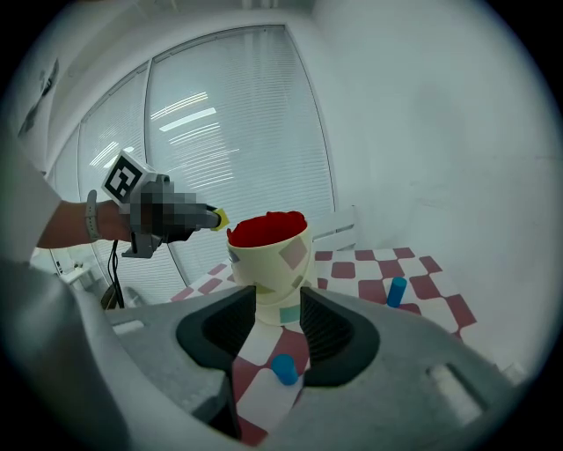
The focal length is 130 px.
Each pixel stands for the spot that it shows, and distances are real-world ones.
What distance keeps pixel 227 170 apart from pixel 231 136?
0.639 ft

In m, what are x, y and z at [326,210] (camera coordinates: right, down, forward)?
(0.283, -0.086, 0.783)

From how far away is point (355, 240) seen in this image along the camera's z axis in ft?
2.614

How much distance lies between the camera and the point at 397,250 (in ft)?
1.234

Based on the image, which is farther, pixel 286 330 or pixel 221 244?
pixel 221 244

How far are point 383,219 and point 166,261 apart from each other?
144.5cm

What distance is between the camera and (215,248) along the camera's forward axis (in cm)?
76.5

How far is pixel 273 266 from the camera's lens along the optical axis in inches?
7.98

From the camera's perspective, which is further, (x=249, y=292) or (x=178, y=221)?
(x=178, y=221)

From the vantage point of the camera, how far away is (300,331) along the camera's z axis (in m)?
0.219

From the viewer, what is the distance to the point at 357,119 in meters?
0.637

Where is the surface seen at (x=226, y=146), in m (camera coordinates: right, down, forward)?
(-0.295, -0.424, 0.640)

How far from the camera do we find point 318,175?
28.76 inches

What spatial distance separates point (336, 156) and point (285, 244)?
0.711 m

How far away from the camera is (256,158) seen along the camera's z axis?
2.216ft

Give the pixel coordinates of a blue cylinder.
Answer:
(283, 369)

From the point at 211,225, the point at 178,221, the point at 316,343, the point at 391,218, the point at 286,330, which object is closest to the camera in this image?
the point at 316,343

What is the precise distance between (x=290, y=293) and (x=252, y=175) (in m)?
0.638
